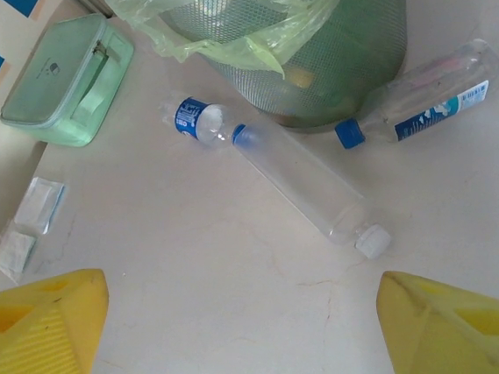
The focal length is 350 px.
- Which would use up less space in a suitcase: the blue-capped bottle seen at 456,81 or the white cap seen at 374,240?
- the white cap
- As the camera sees it, on which side, left or right, is the white cap seen at 374,240 free to be touched without a sideways swipe also catching the blue-capped bottle seen at 456,81?
- left
- If a sheet slid horizontally across the camera's lens and covered the blue-capped bottle seen at 456,81 before the white cap seen at 374,240, which side did it come in from, right or left?
- right
- Suppose the robot's fingers can barely span the white cap seen at 374,240. Would they span the blue-capped bottle seen at 456,81?
- no
